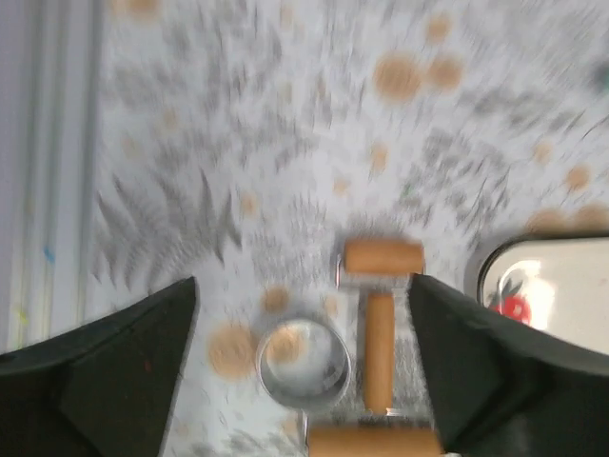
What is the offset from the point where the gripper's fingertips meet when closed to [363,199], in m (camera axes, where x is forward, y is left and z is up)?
(0.181, -0.048, 0.044)

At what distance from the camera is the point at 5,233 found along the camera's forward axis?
33.1cm

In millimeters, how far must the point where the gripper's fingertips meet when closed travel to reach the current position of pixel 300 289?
183

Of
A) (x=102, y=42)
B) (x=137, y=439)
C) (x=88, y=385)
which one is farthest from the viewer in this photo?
(x=102, y=42)

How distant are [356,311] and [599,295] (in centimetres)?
20.0

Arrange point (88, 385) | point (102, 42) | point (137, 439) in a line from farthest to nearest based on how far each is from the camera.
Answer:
point (102, 42) > point (137, 439) > point (88, 385)

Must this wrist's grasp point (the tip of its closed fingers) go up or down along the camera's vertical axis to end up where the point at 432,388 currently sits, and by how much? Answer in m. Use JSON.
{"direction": "down", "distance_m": 0.028}

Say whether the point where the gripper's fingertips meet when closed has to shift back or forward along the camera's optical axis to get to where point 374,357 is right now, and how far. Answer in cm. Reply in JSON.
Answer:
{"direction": "forward", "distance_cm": 15.7}

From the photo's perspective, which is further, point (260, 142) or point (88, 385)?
point (260, 142)

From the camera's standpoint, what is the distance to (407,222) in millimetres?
330

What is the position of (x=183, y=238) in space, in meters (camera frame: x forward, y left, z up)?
(0.330, 0.097, -0.008)

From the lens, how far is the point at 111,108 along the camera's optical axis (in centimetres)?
32.9

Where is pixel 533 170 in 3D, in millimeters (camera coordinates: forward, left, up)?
(331, -187, 47)

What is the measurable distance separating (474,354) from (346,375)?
249 mm

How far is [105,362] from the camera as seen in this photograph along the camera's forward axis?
0.08 metres

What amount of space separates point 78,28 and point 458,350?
1.222ft

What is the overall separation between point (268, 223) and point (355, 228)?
70 millimetres

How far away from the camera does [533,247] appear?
1.073 feet

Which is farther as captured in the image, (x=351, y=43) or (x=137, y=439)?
(x=351, y=43)

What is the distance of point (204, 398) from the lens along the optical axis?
0.33 m

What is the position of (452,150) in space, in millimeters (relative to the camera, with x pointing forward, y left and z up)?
(330, -120, 63)

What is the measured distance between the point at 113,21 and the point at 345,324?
307 millimetres

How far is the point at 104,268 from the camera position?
0.33 meters

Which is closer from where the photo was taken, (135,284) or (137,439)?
(137,439)

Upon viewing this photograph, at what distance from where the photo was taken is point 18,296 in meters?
0.33

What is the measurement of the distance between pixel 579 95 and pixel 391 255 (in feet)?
0.69

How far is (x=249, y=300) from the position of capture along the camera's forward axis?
0.33m
